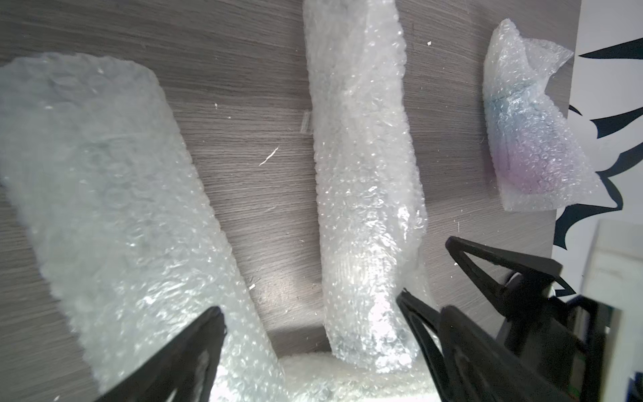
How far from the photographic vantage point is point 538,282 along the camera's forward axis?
172mm

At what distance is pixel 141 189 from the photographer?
113 mm

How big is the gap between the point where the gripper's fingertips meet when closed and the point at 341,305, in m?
0.079

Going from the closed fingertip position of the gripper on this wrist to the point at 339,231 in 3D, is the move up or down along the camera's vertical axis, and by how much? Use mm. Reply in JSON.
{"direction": "up", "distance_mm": 23}

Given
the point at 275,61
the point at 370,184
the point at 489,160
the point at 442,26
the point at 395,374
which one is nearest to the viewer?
the point at 370,184

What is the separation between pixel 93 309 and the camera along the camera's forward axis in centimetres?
10.4

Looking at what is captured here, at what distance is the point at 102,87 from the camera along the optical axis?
0.353ft

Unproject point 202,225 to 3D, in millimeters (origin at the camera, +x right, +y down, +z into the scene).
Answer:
(-76, 18, 136)

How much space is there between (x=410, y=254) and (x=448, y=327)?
81 millimetres

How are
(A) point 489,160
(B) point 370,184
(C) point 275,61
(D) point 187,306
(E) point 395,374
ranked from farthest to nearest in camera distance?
(A) point 489,160
(E) point 395,374
(C) point 275,61
(B) point 370,184
(D) point 187,306

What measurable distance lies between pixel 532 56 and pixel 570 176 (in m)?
0.159

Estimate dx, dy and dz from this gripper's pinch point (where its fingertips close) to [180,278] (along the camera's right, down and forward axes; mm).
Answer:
(-79, -8, 24)

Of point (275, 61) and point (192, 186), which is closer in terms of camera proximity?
point (192, 186)

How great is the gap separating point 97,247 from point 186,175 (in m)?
0.051

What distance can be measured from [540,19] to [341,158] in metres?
0.528

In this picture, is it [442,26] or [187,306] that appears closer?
[187,306]

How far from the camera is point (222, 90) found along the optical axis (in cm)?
18.3

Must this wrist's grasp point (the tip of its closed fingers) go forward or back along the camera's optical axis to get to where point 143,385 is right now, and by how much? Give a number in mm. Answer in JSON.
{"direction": "back", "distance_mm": 37}

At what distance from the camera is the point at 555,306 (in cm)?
16.7

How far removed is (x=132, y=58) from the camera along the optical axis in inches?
6.13

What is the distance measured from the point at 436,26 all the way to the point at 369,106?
21.4 centimetres

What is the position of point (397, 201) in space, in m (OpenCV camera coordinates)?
(0.050, 0.006, 0.161)

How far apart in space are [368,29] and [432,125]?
181mm

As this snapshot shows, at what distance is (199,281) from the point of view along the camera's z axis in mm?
126

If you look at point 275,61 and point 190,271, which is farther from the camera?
point 275,61

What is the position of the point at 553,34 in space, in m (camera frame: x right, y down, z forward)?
(0.445, -0.293, 0.441)

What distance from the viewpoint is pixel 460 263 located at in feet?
0.703
